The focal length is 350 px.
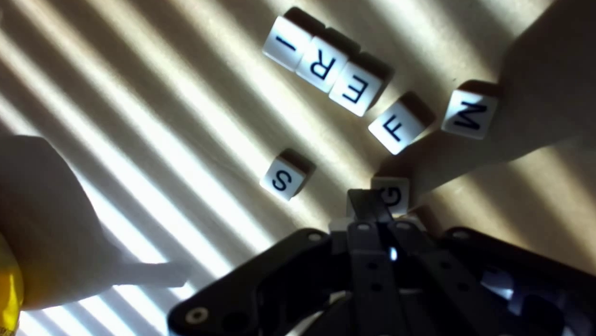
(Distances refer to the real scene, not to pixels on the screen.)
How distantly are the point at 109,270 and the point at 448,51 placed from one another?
0.791 ft

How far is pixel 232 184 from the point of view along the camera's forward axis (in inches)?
7.63

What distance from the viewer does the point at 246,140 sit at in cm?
18.4

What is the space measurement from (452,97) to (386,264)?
0.087 m

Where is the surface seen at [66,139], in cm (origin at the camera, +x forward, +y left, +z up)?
(21.1, 13.8, 1.7)

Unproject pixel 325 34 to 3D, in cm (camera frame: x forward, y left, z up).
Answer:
(15.7, -1.2, 6.0)

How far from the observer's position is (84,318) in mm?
258

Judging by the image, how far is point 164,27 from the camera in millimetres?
175

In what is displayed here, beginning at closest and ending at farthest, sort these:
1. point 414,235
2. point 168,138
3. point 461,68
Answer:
point 414,235 < point 461,68 < point 168,138

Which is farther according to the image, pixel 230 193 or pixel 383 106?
pixel 230 193

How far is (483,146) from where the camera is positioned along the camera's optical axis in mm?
157

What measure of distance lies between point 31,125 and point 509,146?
0.262m

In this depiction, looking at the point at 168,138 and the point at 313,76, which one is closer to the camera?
the point at 313,76

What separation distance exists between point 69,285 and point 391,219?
0.238 m

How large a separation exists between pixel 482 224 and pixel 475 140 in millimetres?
42

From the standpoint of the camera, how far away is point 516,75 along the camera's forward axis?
0.146 m

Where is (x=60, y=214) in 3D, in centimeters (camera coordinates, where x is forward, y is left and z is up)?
(23.1, 15.5, -3.0)

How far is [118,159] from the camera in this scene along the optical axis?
206 mm

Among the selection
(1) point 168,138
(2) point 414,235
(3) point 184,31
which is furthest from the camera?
(1) point 168,138

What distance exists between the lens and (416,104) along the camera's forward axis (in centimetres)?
15.9

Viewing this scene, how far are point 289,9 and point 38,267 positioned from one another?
0.248 m

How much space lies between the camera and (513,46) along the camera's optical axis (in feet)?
0.470

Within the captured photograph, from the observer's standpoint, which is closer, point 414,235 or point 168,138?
point 414,235
